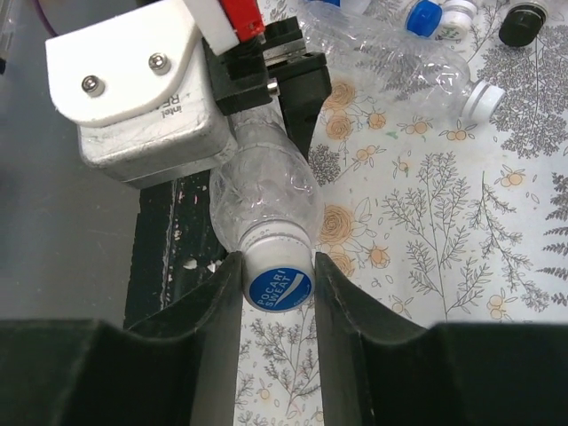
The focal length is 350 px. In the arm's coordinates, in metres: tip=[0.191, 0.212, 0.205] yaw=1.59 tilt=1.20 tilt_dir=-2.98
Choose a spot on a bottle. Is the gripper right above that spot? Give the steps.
Bottle: at (267, 199)
Spot straight below the gripper: (281, 261)
Error right in the image ≈ -0.006 m
Error up in the image ≈ 0.029 m
Image right, in the arm's axes = (cos(yaw), sin(yaw)) = (cos(1.59), sin(1.59)) = (-0.019, 1.000)
Image up, in the arm's axes = (-sin(yaw), cos(yaw)) = (-1.000, -0.019)
Move = error right × image right + error up × image up = -0.006 × (-0.019, 1.000) + 0.029 × (-1.000, -0.019) = (-0.029, -0.007) m
New position = tip + move = (0.191, 0.212) + (-0.029, -0.007) = (0.162, 0.205) m
Distance to move = √((-0.029)² + (-0.007)²) = 0.030 m
Lined up (within 0.02 m)? 0.030 ≥ 0.02, so no
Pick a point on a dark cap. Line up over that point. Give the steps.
Dark cap: at (524, 22)
Spot straight below the gripper: (281, 261)
Error right in the image ≈ 0.162 m
Error up in the image ≈ 0.219 m
Image right, in the arm's axes = (cos(yaw), sin(yaw)) = (cos(1.59), sin(1.59)) = (-0.019, 1.000)
Image up, in the arm's axes = (-sin(yaw), cos(yaw)) = (-1.000, -0.019)
Move = error right × image right + error up × image up = 0.162 × (-0.019, 1.000) + 0.219 × (-1.000, -0.019) = (-0.222, 0.158) m
New position = tip + move = (0.191, 0.212) + (-0.222, 0.158) = (-0.031, 0.370) m
Distance to move = √((-0.222)² + 0.158²) = 0.272 m
Already lined up (within 0.02 m)? 0.272 ≥ 0.02, so no
